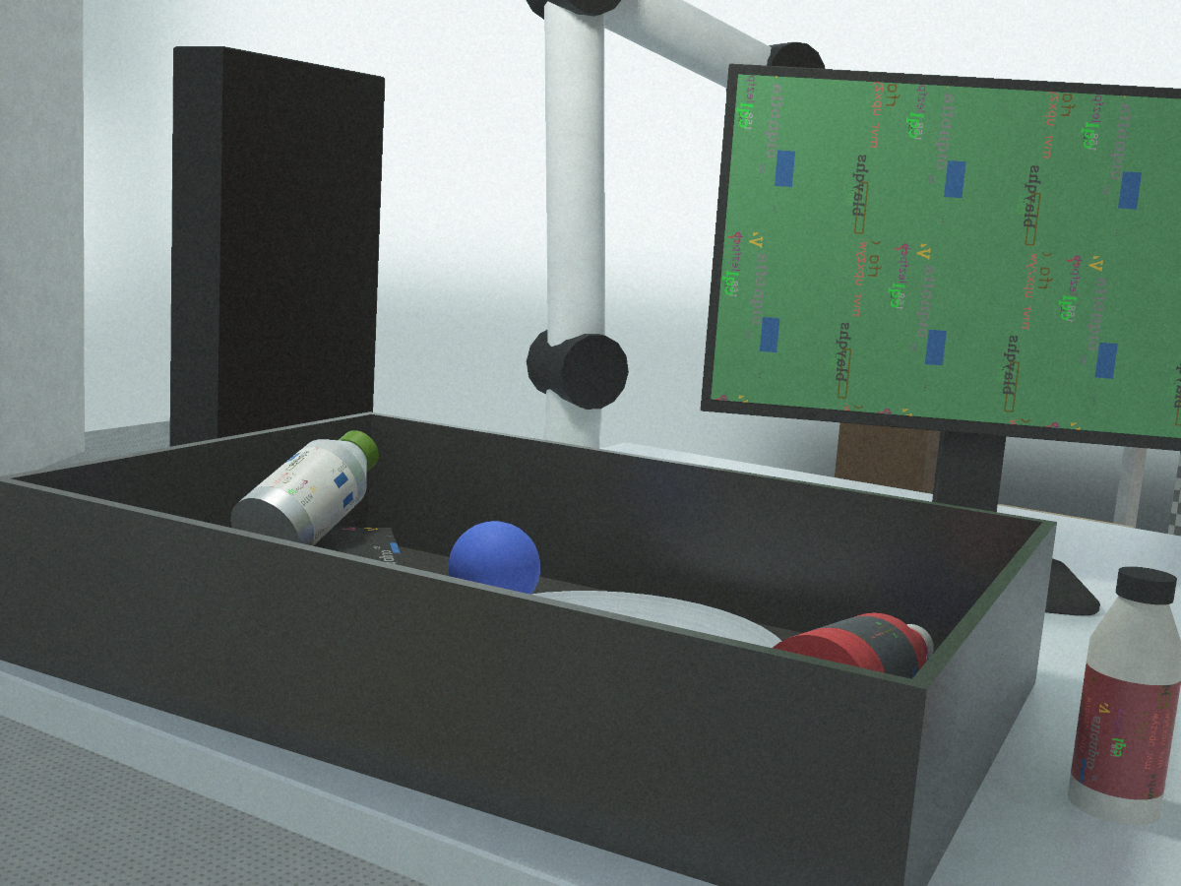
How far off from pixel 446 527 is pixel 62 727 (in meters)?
0.413

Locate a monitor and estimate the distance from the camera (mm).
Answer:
(951,265), 1145 mm

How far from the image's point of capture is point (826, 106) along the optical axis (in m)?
1.135

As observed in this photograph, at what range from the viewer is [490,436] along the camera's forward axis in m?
1.108

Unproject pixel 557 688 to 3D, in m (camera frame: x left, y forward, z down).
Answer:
(0.017, 0.645, 0.123)

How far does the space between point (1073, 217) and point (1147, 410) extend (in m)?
0.185

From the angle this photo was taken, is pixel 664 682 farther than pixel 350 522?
No

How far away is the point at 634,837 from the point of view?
0.636m

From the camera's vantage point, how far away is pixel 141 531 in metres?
0.766

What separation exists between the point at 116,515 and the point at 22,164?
470.9cm

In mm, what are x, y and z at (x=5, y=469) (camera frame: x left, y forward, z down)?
(2269, 4991, 101)

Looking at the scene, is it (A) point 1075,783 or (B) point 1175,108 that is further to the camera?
(B) point 1175,108

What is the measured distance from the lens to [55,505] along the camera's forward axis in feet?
2.618

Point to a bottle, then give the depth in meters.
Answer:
(1129, 703), 0.702 meters

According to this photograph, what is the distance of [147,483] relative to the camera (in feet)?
3.064

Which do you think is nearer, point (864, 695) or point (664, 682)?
point (864, 695)

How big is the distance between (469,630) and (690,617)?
13.28 inches

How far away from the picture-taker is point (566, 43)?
4.403ft

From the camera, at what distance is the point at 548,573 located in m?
1.099
